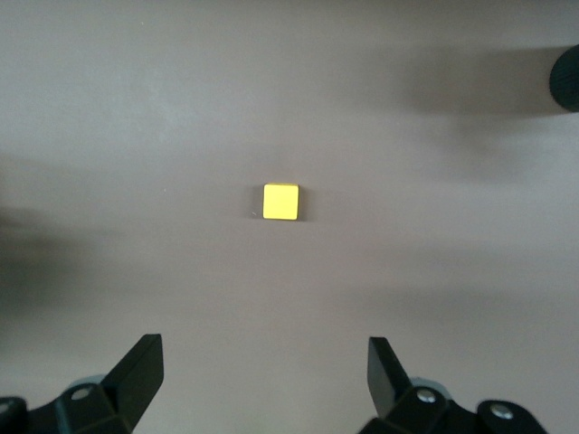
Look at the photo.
1. A tight bounding box around the yellow block near (x=280, y=196) must grow to also include the black cylinder near (x=564, y=80). Which side edge has to be pushed outward, the right or left one?
right
2. If this photo were printed on thin paper and viewed through the back against a light, would the black cylinder near (x=564, y=80) appear to the left or right of the yellow block near (x=280, y=196)?
left
